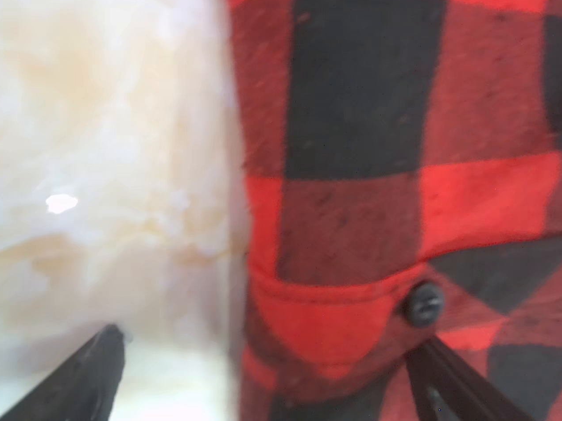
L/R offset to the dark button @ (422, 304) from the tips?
right 4.6 centimetres
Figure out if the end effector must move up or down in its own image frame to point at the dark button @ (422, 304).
up
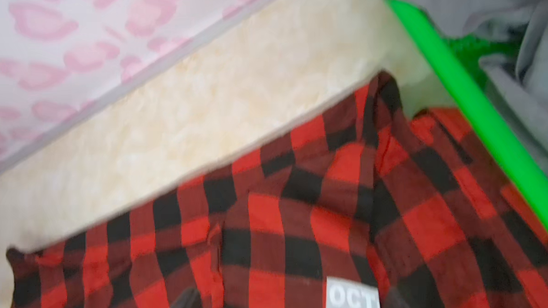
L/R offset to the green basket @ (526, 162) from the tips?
right 14.3 centimetres
